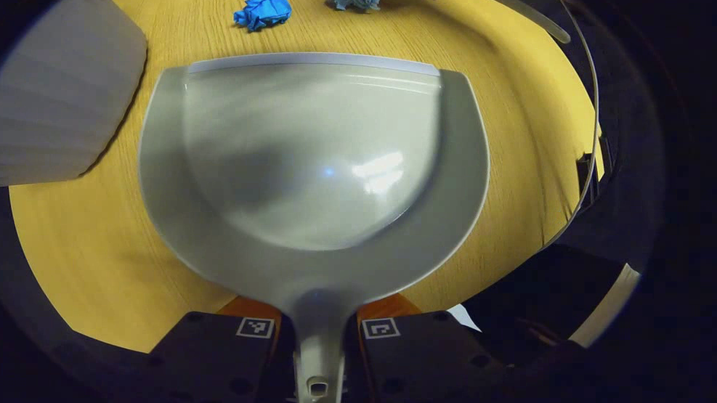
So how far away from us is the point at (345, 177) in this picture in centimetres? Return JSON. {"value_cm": 14}
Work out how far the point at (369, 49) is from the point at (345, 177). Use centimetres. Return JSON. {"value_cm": 12}
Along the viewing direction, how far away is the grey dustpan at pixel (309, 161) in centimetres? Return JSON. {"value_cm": 13}
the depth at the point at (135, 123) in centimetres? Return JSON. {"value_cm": 11}
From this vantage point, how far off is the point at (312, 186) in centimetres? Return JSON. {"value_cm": 13}
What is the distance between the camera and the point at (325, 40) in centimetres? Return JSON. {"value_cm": 13}
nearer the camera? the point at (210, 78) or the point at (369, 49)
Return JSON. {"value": "point at (210, 78)"}
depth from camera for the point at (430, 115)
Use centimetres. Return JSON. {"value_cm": 14}
